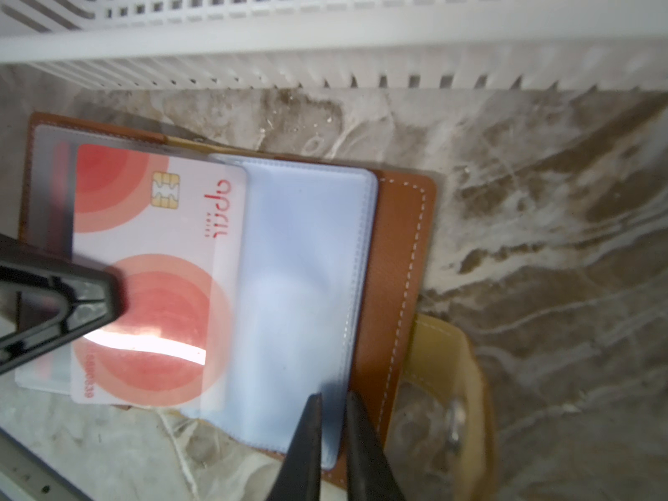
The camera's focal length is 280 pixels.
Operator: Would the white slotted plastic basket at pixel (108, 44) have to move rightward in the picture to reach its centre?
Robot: yes
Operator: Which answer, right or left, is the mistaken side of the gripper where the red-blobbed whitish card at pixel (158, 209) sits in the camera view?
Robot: right
